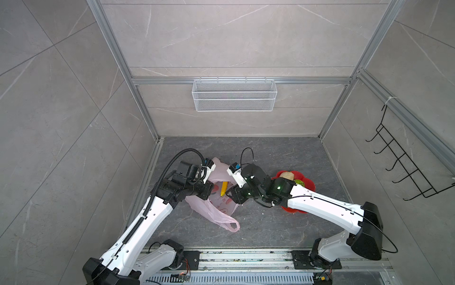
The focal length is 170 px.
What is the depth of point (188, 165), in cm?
54.9
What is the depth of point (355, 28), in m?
0.776
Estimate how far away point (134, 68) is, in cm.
90.4
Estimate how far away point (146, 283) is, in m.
0.702
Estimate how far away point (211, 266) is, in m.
0.742
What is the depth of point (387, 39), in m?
0.771
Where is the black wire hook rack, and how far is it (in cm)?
(427, 190), 59.4 cm
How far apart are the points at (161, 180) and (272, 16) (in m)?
0.788
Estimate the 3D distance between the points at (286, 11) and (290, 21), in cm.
4.5
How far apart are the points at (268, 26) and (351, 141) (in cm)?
74.7
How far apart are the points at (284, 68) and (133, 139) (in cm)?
92.3
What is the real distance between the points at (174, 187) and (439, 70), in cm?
93.3
